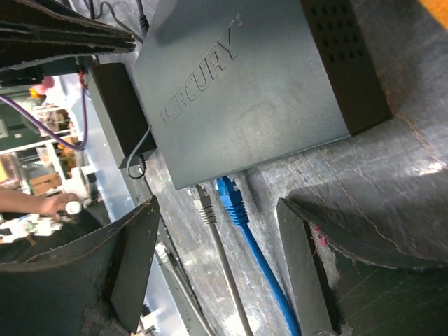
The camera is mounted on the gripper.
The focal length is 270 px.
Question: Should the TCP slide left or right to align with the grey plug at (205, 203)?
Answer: Left.

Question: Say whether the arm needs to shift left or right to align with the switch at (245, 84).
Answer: Right.

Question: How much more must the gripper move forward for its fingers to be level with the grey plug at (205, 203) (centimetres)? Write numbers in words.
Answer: Three centimetres.

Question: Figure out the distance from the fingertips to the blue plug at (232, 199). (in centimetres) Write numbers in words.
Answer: Two centimetres.

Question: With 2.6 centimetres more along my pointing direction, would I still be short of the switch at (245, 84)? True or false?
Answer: False.

